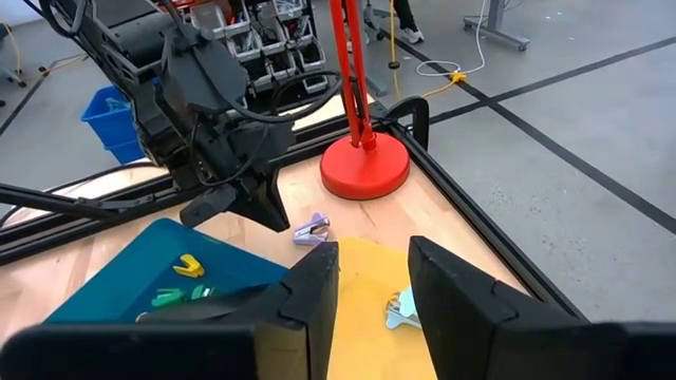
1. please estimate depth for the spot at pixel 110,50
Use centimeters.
Around 32.6 cm.
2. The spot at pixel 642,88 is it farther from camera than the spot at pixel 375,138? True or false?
true
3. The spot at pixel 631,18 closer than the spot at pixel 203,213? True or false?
false
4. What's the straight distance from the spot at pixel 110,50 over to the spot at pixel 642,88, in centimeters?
Somewhere around 266.3 cm.
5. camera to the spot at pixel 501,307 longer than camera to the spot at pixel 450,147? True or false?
false
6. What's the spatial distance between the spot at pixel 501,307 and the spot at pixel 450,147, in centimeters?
I get 192.5 cm.
